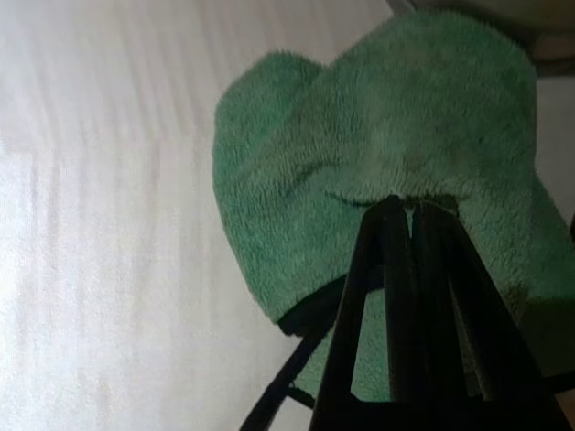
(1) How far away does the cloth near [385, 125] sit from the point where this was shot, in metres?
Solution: 0.213 metres
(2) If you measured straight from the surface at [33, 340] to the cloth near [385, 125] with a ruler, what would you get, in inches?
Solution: 6.9 inches
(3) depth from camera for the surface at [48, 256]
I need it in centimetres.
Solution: 27.2 centimetres
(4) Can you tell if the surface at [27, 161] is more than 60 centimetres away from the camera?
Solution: no
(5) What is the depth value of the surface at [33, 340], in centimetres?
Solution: 26.6 centimetres
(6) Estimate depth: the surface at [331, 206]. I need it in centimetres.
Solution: 23.6 centimetres
